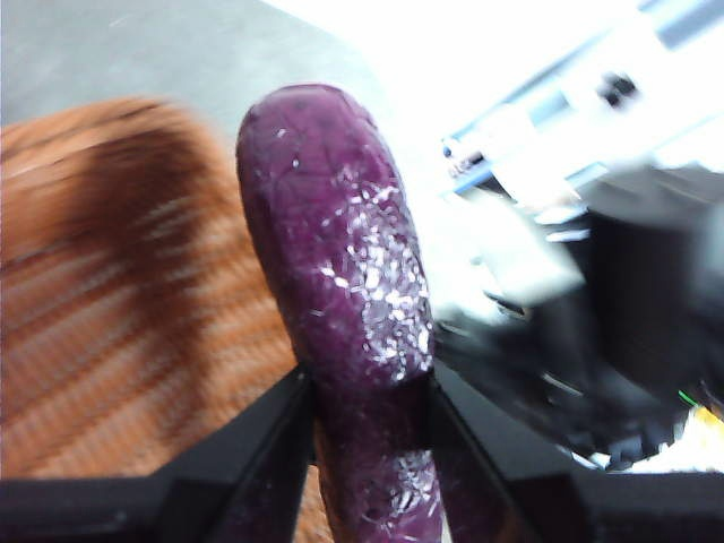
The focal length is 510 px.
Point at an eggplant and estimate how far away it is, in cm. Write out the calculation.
Position in the image: (345, 273)
Opposite edges: (289, 334), (429, 296)
Apparent size = √((429 - 289)² + (334 - 296)²) = 145 px
Actual size ≈ 3.3 cm
Distance = focal length · actual size / apparent size = 510 · 3.3 / 145 = 11.6 cm
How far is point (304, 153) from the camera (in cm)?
10.8
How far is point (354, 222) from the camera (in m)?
0.109
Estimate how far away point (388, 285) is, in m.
0.114
